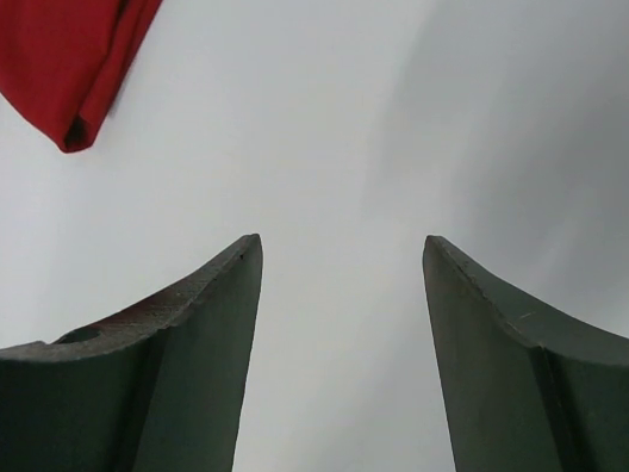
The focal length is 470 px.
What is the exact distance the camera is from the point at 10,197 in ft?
1.593

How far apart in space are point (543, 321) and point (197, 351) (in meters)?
0.064

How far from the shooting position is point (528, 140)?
0.242m

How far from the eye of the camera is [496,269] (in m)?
0.254

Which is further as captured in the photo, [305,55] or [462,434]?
[305,55]

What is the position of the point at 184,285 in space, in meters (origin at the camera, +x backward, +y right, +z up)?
(-0.108, -0.029, -0.011)

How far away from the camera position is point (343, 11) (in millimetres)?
291

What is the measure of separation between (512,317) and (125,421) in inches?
2.51

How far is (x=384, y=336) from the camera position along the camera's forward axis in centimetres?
29.0

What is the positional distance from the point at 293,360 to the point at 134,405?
261 mm

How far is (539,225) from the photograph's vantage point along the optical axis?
242 mm

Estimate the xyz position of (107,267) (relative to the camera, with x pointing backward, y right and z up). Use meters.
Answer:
(-0.415, -0.177, -0.026)

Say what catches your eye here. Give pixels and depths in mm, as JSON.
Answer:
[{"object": "maroon t-shirt", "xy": [49, 24], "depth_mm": 381}]

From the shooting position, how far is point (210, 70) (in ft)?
1.140

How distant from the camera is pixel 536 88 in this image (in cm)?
23.8

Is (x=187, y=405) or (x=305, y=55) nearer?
(x=187, y=405)

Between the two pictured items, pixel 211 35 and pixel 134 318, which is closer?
pixel 134 318

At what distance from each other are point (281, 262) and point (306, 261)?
2.0cm
